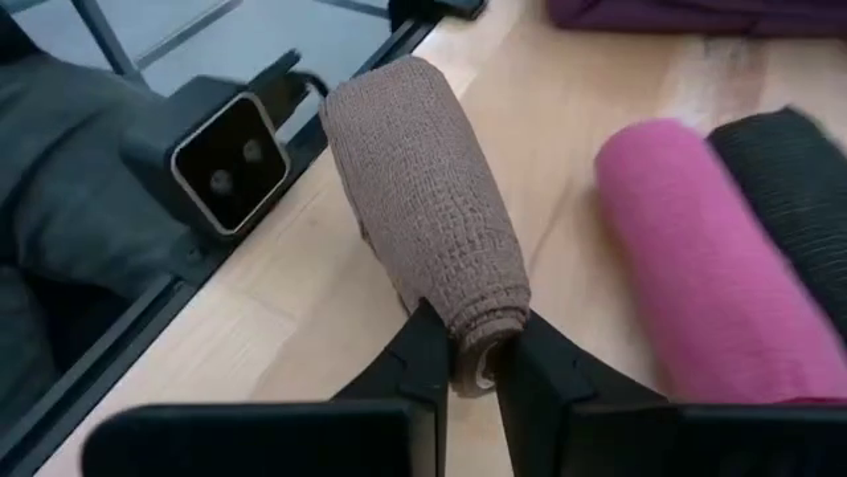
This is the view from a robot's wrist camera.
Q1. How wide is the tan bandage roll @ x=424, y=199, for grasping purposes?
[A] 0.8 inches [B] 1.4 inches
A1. B

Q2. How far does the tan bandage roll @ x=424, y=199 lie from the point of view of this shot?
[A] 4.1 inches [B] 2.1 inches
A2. A

